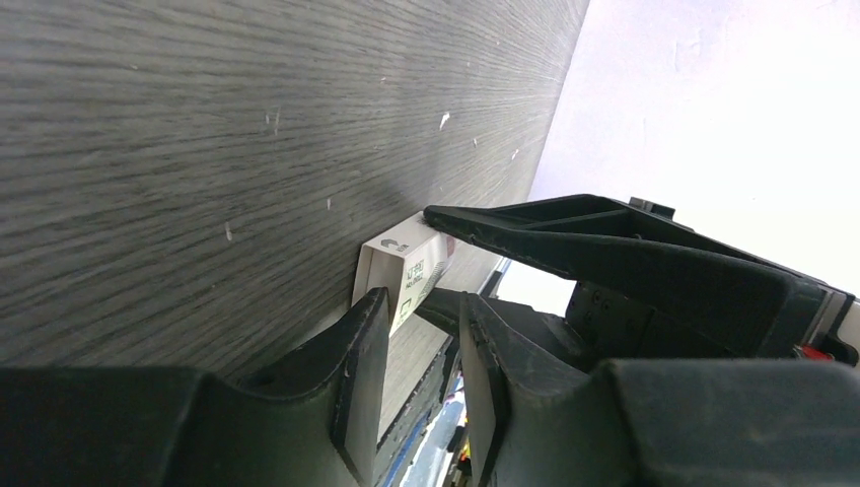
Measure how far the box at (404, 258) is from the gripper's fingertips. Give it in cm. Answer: 1.8 cm in a straight line.
